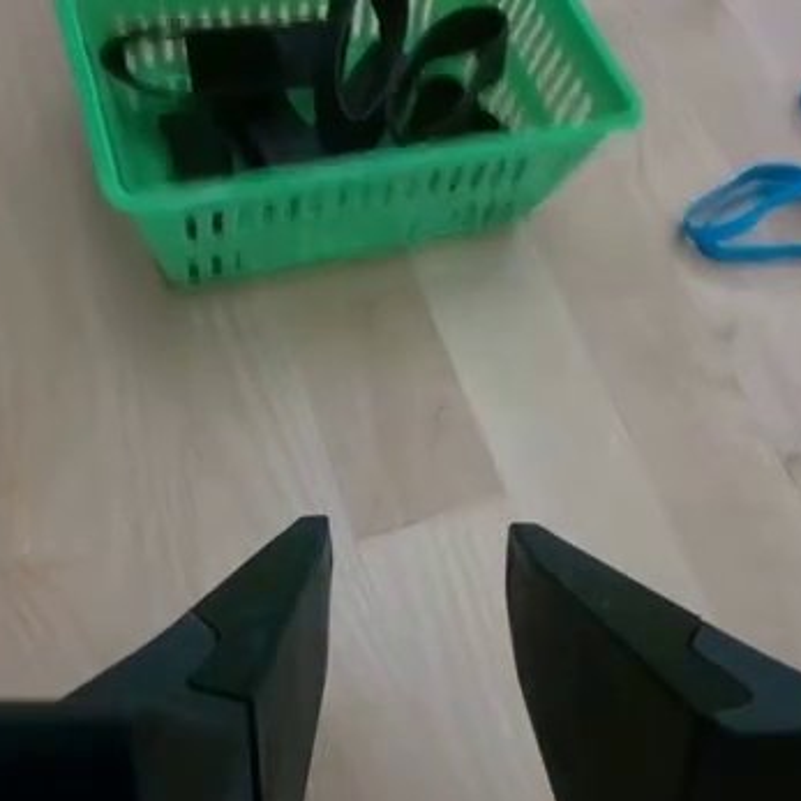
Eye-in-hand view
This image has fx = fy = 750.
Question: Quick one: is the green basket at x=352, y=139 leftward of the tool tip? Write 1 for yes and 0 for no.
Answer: 1

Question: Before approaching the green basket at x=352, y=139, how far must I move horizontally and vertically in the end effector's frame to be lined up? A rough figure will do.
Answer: 1 cm left / 6 cm up

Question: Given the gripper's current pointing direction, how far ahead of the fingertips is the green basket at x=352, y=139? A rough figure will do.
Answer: About 16 cm

